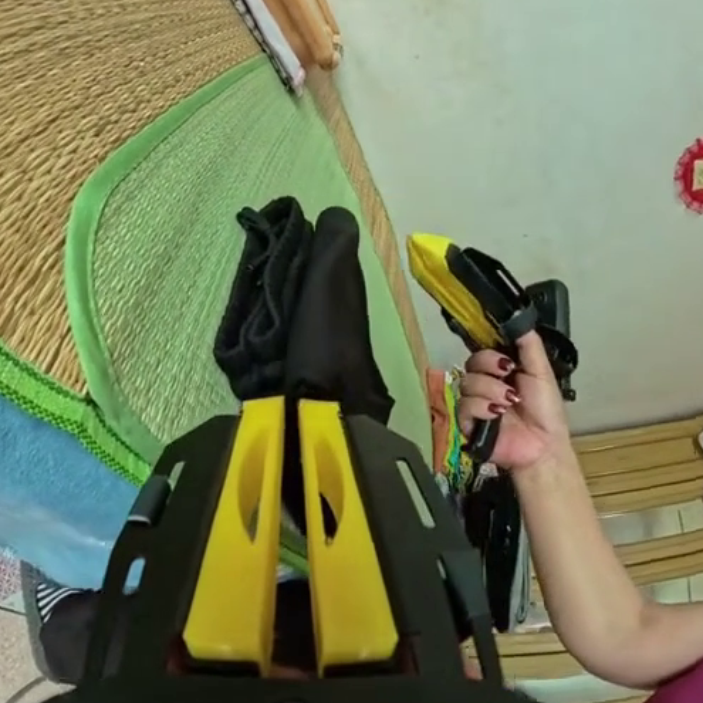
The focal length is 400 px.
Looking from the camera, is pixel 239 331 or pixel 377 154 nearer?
pixel 239 331

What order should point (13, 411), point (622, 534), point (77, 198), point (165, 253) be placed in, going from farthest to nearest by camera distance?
point (622, 534), point (165, 253), point (77, 198), point (13, 411)

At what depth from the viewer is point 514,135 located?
1.60m

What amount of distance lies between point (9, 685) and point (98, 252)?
4.080ft

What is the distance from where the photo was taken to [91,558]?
0.33 metres

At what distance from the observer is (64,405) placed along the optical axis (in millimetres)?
208

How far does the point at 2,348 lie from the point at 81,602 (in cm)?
77.9

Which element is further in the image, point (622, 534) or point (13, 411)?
point (622, 534)

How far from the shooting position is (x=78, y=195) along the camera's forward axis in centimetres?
25.3

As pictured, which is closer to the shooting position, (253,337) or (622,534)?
(253,337)

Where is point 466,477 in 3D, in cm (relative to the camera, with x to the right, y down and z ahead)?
(60.7, 62.9, 196.9)

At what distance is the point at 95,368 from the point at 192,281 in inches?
6.77

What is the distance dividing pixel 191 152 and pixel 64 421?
0.36 meters

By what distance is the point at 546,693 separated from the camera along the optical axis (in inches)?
82.09

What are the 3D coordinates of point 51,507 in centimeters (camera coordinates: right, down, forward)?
(-22.4, 11.1, 23.0)

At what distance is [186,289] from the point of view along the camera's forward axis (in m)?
0.37

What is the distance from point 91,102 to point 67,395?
0.27 metres

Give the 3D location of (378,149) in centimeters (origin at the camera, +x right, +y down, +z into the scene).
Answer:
(13.6, -88.7, 168.0)

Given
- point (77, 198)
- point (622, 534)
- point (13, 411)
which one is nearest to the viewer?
point (13, 411)

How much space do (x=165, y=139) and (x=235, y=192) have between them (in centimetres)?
14.6

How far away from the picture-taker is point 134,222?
0.31 metres

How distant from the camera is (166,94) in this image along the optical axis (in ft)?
1.31

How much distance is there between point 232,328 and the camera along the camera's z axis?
0.41 meters
